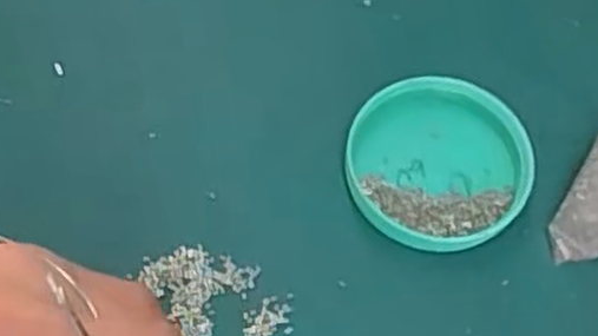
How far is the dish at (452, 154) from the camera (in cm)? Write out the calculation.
Endpoints: (344, 164), (536, 164)
Real span ≈ 7.1 cm
Apparent span = 536 - 344 = 192 px
Focal length ≈ 850 px
Distance from the camera = focal length · real span / apparent span = 850 · 7.1 / 192 = 31.4 cm
